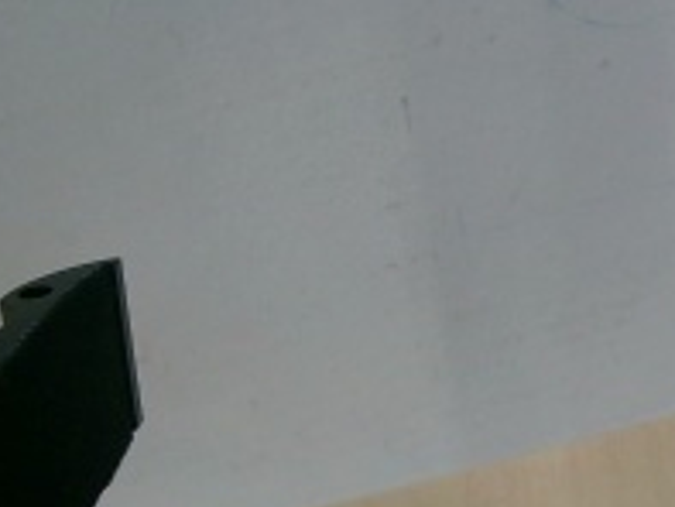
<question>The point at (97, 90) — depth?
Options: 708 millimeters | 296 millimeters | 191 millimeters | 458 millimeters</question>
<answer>296 millimeters</answer>
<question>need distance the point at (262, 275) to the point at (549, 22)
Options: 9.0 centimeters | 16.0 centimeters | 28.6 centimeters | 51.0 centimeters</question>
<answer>16.0 centimeters</answer>
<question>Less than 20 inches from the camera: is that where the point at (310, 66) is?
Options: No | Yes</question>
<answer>Yes</answer>
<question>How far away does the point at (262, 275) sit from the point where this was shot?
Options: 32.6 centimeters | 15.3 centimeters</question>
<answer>32.6 centimeters</answer>
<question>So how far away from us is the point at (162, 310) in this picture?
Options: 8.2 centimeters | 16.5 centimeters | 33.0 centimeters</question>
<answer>33.0 centimeters</answer>
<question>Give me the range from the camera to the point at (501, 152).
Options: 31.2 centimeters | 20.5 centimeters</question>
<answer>31.2 centimeters</answer>
